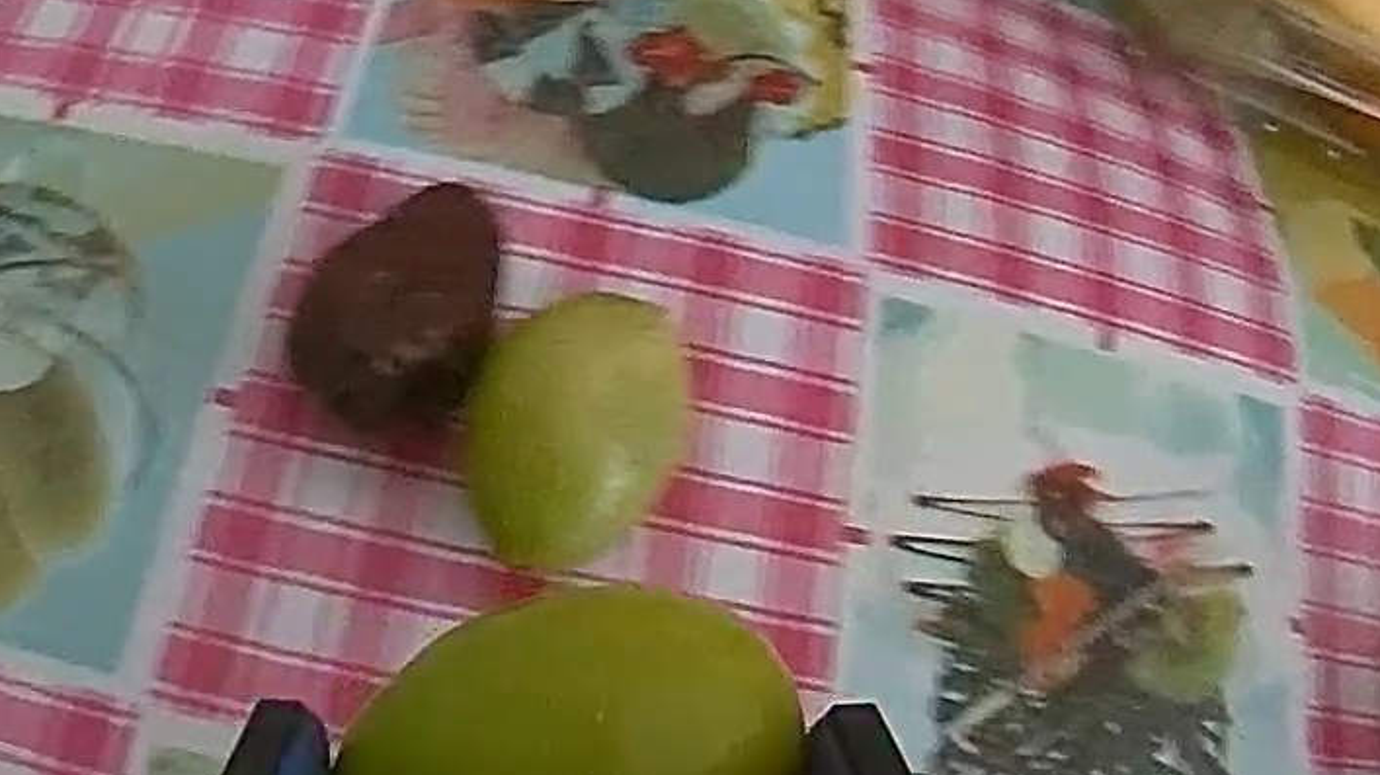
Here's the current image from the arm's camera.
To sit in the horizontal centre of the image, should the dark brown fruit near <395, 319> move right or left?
right
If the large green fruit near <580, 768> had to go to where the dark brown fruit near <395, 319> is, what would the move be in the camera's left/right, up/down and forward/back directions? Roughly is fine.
1 in left / 2 in up / 4 in forward
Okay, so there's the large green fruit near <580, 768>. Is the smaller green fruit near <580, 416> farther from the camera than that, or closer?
farther
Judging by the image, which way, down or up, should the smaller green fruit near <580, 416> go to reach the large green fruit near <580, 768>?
down
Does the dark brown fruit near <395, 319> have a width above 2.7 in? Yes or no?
no
